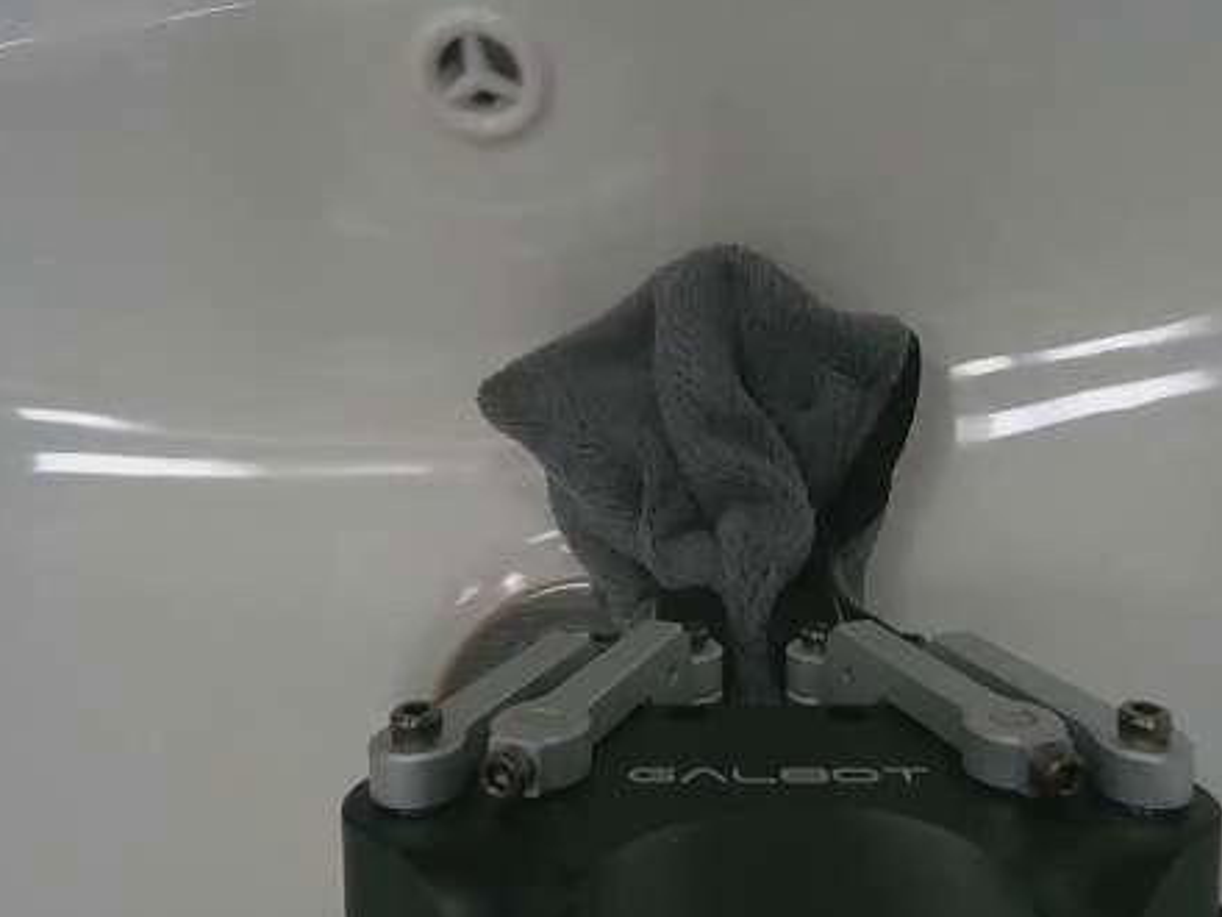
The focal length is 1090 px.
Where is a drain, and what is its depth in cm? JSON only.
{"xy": [481, 68], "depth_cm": 22.8}
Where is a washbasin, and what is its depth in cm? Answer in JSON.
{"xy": [1117, 34], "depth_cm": 19.9}
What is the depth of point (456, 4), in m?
0.223
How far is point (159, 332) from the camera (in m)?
0.281
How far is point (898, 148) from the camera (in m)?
0.219
